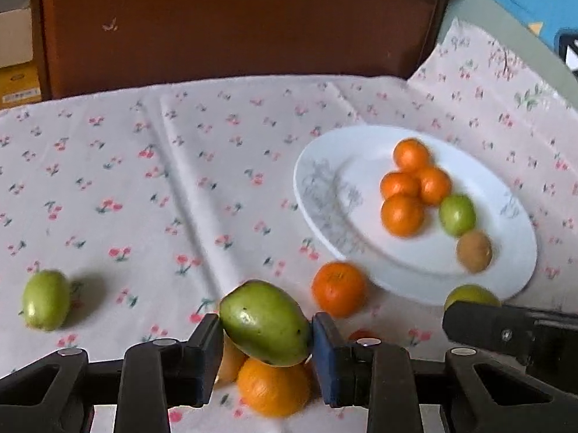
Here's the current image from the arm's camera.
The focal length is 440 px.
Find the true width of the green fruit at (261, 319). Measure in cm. approximately 3.3 centimeters
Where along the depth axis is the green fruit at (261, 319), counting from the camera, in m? approximately 0.137 meters
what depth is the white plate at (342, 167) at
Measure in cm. approximately 34.7 centimeters
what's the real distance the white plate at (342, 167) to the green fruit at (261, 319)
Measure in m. approximately 0.231 meters
